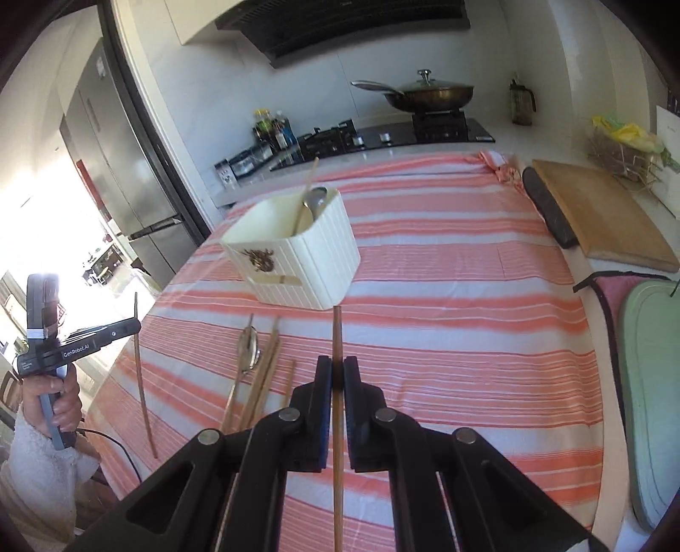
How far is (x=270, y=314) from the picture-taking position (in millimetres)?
388

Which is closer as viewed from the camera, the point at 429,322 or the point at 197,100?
the point at 429,322

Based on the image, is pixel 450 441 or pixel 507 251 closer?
pixel 450 441

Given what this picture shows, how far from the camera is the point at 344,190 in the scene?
0.624 meters

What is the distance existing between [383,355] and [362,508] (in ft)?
0.546

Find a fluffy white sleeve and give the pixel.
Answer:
[42,471]

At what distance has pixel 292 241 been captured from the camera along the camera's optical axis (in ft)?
0.924

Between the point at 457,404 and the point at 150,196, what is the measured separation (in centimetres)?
129.7

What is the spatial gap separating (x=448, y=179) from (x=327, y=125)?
0.836 m

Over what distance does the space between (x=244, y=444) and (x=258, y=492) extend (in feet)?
0.076

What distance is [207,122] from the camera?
2.624 feet

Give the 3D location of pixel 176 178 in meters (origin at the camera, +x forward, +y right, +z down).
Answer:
(0.772, -0.590, -0.427)

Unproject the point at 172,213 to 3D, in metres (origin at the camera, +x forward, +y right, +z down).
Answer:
(0.940, -0.708, -0.349)

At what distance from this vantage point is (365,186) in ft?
1.988

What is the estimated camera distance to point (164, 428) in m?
0.284

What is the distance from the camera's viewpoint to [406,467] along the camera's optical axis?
0.168 feet

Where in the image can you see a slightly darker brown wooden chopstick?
(337,403)

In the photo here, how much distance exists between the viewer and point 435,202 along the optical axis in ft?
1.548

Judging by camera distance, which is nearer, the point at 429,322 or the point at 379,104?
the point at 429,322
